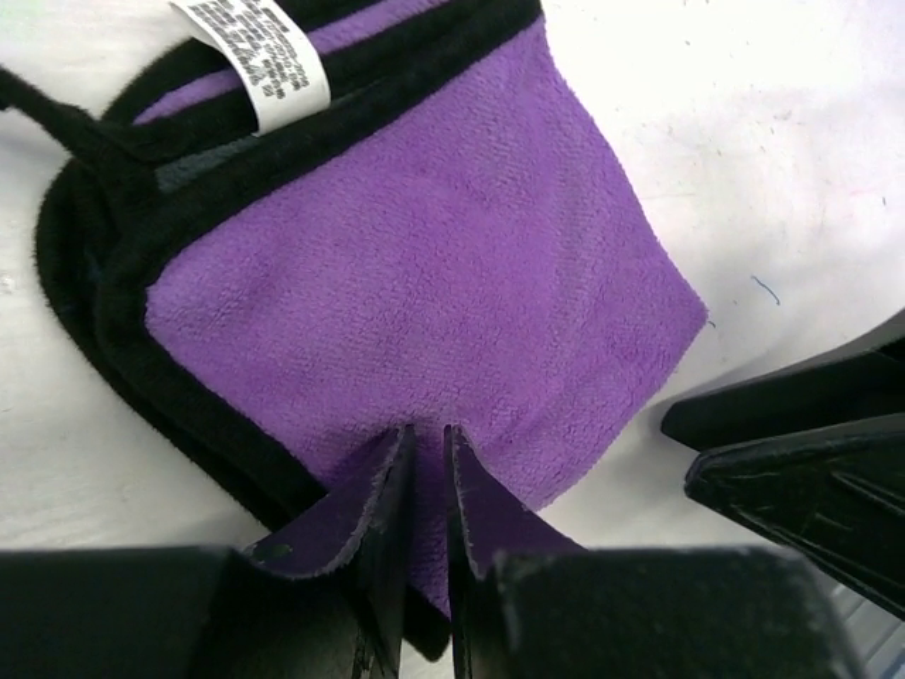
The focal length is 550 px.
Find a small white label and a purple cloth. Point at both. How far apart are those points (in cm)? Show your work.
Small white label: pixel (275, 57), depth: about 12.8 cm
Purple cloth: pixel (470, 272), depth: about 15.9 cm
Offset in the image plane: about 6.6 cm
Depth offset = 15.9 - 12.8 = 3.1 cm
Total distance = sqrt(offset in the image plane^2 + depth offset^2) = sqrt(6.6^2 + 3.1^2) = 7.3 cm
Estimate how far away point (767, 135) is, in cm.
26.2
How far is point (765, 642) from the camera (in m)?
0.030
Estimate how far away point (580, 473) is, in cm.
17.5
